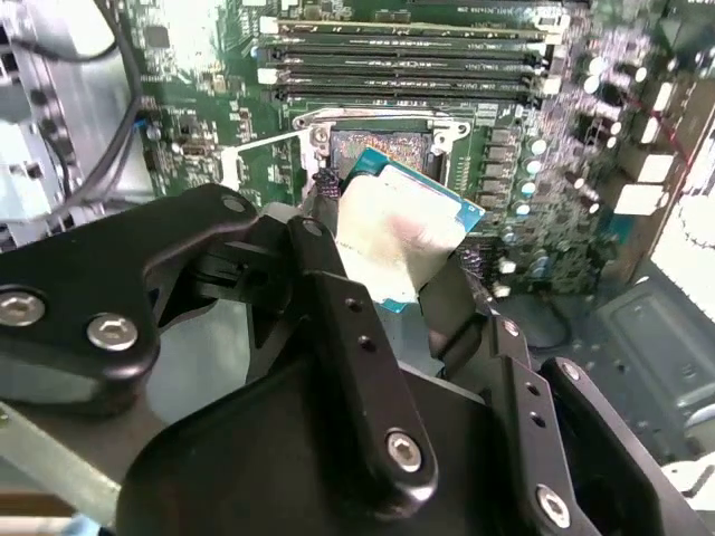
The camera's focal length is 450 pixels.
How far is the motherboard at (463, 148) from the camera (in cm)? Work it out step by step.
Real span ≈ 30.3 cm
Edge pixels: (144, 148), (670, 148)
Apparent span = 670 − 144 = 526 px
Depth = focal length × real span ÷ apparent span = 450 × 30.3 ÷ 526 = 25.9 cm
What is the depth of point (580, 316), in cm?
29.2
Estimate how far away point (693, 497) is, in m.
0.201
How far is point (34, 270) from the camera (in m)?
0.063
